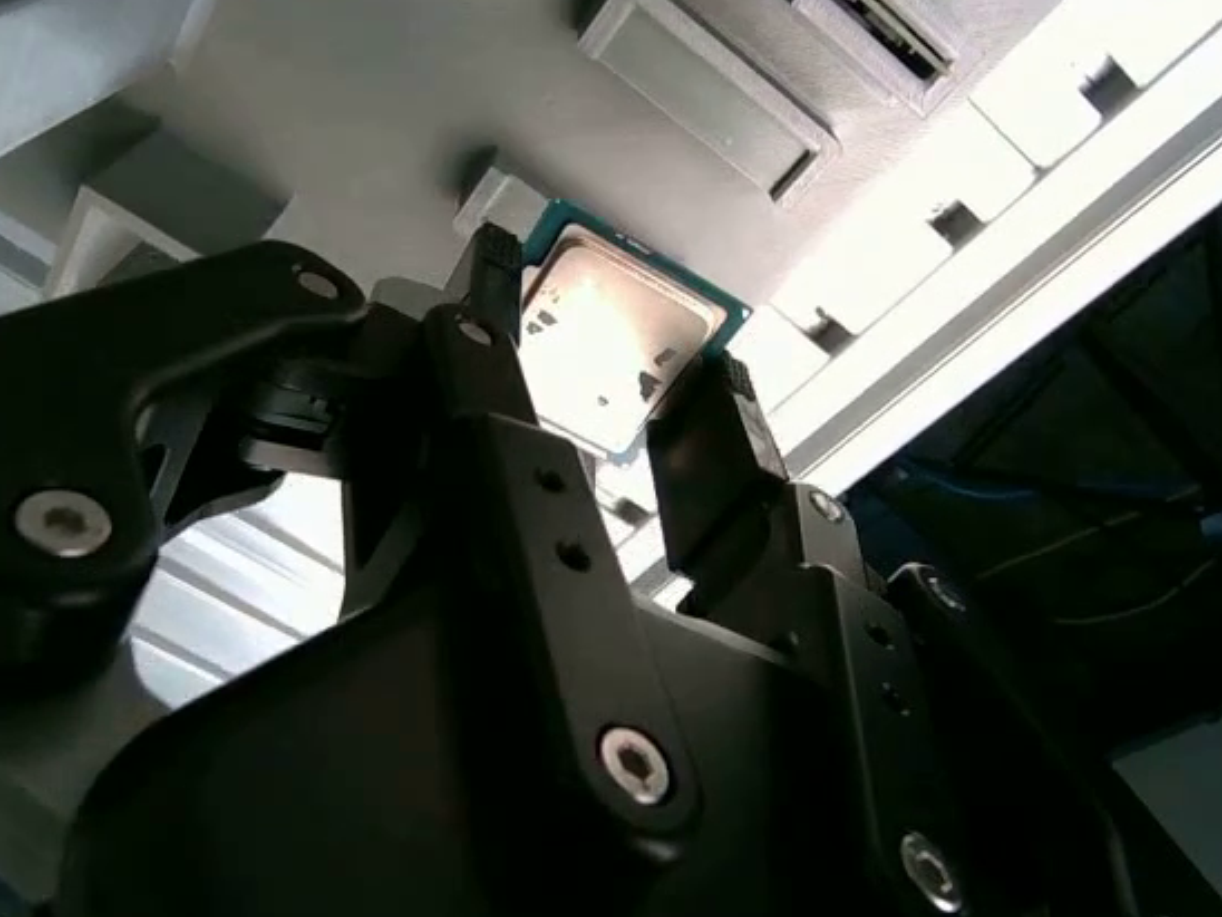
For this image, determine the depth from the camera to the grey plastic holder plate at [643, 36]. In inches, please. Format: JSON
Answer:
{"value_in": 6.9}
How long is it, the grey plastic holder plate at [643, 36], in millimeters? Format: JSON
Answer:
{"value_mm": 56}
